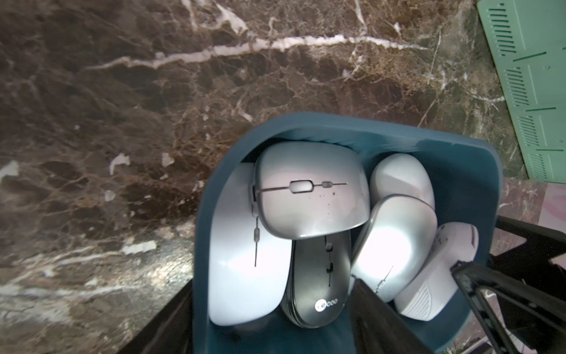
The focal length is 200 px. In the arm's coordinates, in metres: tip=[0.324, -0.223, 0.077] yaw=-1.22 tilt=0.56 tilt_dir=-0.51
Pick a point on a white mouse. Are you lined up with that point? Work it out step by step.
White mouse: at (248, 270)
Spot straight below the gripper: (261, 266)
Offset right in the image ≈ -0.008 m
Offset up in the image ≈ -0.001 m
Image right, in the arm's axes = (cos(yaw), sin(yaw)) = (cos(-1.22), sin(-1.22)) = (0.344, -0.939)
Image up, in the arm's axes = (-sin(yaw), cos(yaw)) = (0.939, 0.344)
Move = offset right * image right + offset up * image up = -0.008 * (0.344, -0.939) + (-0.001) * (0.939, 0.344) = (-0.004, 0.007) m
New position = tip + move = (0.324, -0.223) + (-0.004, 0.007) = (0.320, -0.216) m
Distance to move = sqrt((-0.004)^2 + 0.007^2) = 0.008 m
Lined up (within 0.02 m)? 0.008 < 0.02, so yes
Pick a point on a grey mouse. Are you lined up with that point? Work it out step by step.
Grey mouse: at (311, 189)
Spot straight below the gripper: (261, 266)
Offset right in the image ≈ 0.028 m
Offset up in the image ≈ 0.041 m
Image right, in the arm's axes = (cos(yaw), sin(yaw)) = (cos(-1.22), sin(-1.22)) = (0.344, -0.939)
Image up, in the arm's axes = (-sin(yaw), cos(yaw)) = (0.939, 0.344)
Move = offset right * image right + offset up * image up = 0.028 * (0.344, -0.939) + 0.041 * (0.939, 0.344) = (0.048, -0.012) m
New position = tip + move = (0.324, -0.223) + (0.048, -0.012) = (0.372, -0.235) m
Distance to move = sqrt(0.048^2 + (-0.012)^2) = 0.049 m
Lined up (within 0.02 m)? 0.049 >= 0.02, so no
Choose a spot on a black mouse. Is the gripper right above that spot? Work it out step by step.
Black mouse: at (315, 296)
Spot straight below the gripper: (261, 266)
Offset right in the image ≈ 0.040 m
Offset up in the image ≈ -0.032 m
Image right, in the arm's axes = (cos(yaw), sin(yaw)) = (cos(-1.22), sin(-1.22)) = (0.344, -0.939)
Image up, in the arm's axes = (-sin(yaw), cos(yaw)) = (0.939, 0.344)
Move = offset right * image right + offset up * image up = 0.040 * (0.344, -0.939) + (-0.032) * (0.939, 0.344) = (-0.016, -0.049) m
New position = tip + move = (0.324, -0.223) + (-0.016, -0.049) = (0.308, -0.272) m
Distance to move = sqrt((-0.016)^2 + (-0.049)^2) = 0.052 m
Lined up (within 0.02 m)? 0.052 >= 0.02, so no
